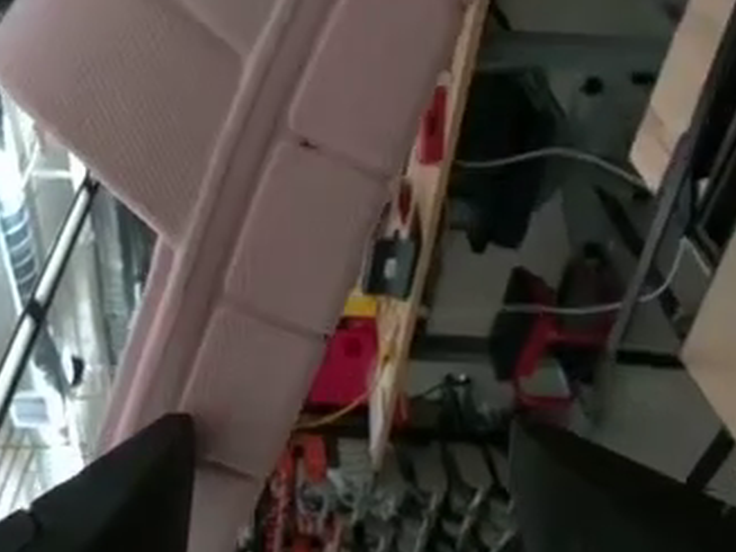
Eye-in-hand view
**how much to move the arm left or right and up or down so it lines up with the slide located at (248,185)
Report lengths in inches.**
Move the gripper 0.6 inches left and 1.6 inches up.

